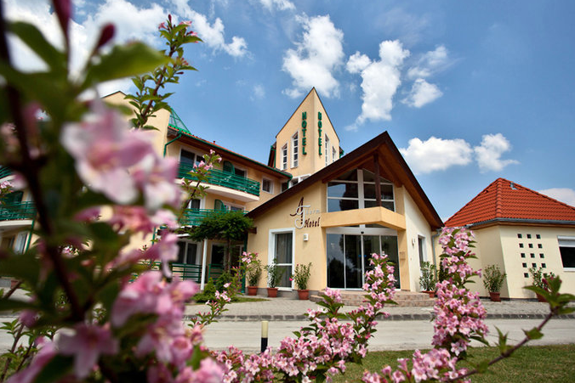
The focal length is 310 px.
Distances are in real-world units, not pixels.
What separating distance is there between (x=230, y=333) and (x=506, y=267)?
12422mm

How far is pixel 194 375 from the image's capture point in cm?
57

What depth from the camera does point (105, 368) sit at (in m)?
0.51

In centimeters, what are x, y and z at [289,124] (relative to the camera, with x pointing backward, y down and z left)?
(-2082, -448, -13)

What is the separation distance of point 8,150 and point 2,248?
140 millimetres

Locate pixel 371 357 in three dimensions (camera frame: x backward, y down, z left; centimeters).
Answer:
(-488, 252, -127)

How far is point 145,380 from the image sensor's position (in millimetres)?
592

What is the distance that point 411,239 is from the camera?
13.7 metres

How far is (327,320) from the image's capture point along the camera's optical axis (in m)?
2.11

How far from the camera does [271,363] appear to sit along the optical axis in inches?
70.2

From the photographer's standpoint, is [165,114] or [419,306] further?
[165,114]

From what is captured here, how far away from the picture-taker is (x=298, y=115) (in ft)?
65.8

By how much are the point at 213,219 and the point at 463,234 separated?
11971 millimetres

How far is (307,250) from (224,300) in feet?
35.2

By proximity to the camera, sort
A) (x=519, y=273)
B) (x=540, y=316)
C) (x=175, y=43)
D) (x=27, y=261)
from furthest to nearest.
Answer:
(x=519, y=273) → (x=540, y=316) → (x=175, y=43) → (x=27, y=261)

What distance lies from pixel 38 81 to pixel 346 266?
43.4 feet

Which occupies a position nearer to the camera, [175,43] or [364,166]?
[175,43]

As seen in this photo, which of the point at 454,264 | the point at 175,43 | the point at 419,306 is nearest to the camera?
the point at 175,43

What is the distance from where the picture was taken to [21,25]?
413mm

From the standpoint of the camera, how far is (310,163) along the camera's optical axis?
742 inches

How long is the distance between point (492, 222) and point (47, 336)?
15.8 meters

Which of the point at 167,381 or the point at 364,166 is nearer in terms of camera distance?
the point at 167,381

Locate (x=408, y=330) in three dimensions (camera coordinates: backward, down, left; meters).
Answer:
(-7.36, 3.19, -2.78)
